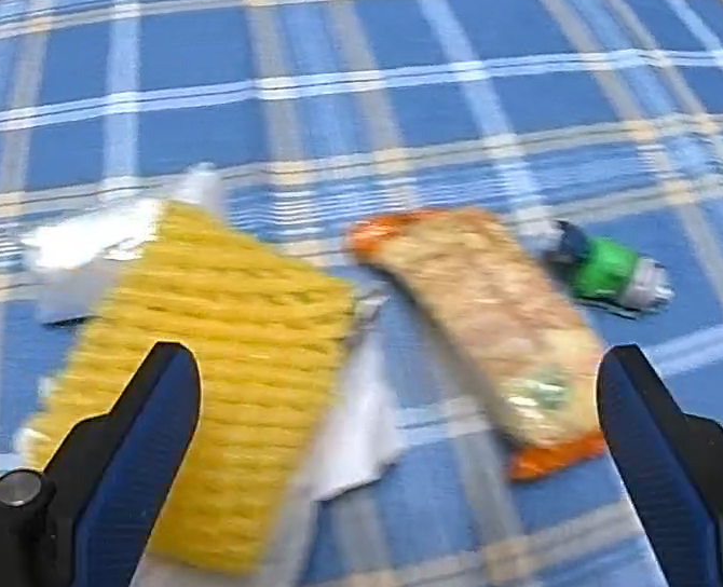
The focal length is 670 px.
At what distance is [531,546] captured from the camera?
17.9 centimetres

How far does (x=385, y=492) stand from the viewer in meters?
0.19

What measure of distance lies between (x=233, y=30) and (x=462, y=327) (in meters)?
0.18

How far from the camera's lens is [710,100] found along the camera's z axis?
281 millimetres

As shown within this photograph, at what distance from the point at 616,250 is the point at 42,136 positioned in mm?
224

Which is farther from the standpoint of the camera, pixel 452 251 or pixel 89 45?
pixel 89 45

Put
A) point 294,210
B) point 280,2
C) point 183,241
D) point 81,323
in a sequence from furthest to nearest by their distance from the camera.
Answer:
point 280,2
point 294,210
point 81,323
point 183,241

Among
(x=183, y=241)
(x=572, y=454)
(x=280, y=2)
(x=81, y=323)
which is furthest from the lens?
(x=280, y=2)

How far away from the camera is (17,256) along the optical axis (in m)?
0.22

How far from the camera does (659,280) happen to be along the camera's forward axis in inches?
8.22

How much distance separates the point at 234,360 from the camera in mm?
148

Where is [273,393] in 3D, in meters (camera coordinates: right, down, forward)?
(-0.020, 0.023, 0.148)

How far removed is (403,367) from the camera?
206 mm

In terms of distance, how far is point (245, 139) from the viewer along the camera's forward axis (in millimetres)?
251

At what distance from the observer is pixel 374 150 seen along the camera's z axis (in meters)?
0.25

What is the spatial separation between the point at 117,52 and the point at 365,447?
20.8cm

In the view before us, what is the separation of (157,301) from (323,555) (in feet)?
0.28

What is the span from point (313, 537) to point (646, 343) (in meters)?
0.13

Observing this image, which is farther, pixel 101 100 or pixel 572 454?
pixel 101 100

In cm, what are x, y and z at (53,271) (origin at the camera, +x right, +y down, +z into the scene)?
(-9.3, -0.4, 18.6)

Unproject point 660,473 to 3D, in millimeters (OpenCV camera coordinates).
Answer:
(42, 27, 87)

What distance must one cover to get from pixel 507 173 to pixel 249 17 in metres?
0.14

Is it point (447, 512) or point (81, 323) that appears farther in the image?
point (81, 323)
